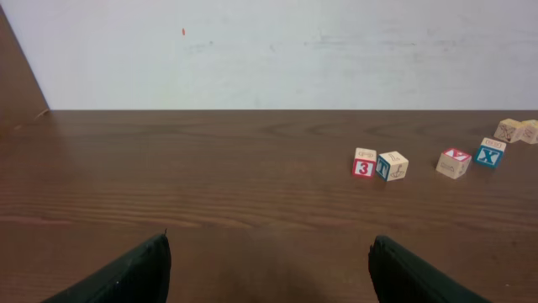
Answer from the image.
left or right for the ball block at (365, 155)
Looks like right.
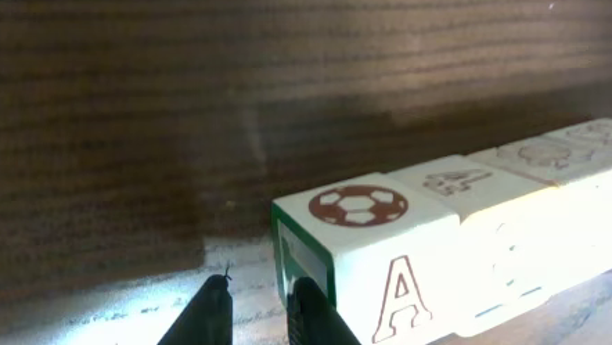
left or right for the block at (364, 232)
Looks like right.
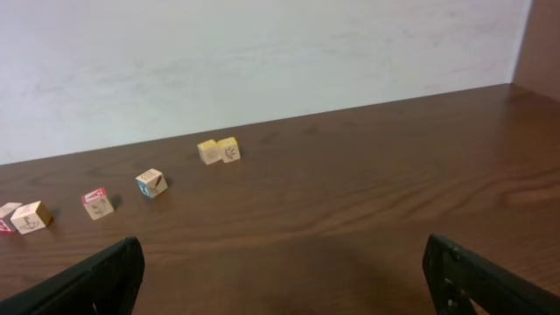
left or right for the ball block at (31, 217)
Looks like left.
